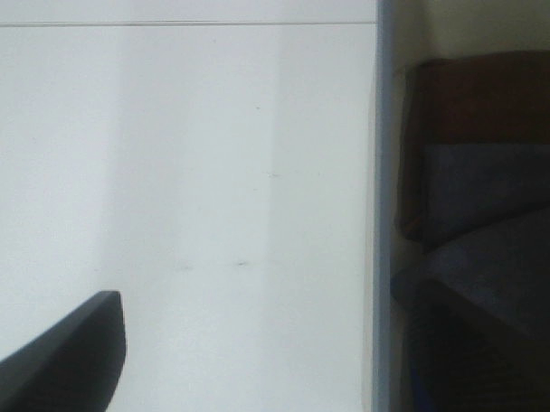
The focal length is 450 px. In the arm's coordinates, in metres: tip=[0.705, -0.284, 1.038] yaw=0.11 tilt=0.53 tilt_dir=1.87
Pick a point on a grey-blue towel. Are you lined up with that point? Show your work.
Grey-blue towel: at (487, 190)
Where the gripper would land: (287, 286)
Error right in the image ~ 0.161 m
Error up in the image ~ 0.079 m
Image right, in the arm's axes = (cos(yaw), sin(yaw)) = (cos(0.11), sin(0.11)) = (0.994, 0.110)
Image up, in the arm's axes = (-sin(yaw), cos(yaw)) = (-0.110, 0.994)
Move = error right * image right + error up * image up = 0.161 * (0.994, 0.110) + 0.079 * (-0.110, 0.994) = (0.151, 0.096) m
Target = tip + move = (0.705, -0.284) + (0.151, 0.096) = (0.856, -0.188) m
Length of the move = sqrt(0.151**2 + 0.096**2) = 0.179 m
Lined up (within 0.02 m)? 0.179 >= 0.02, so no
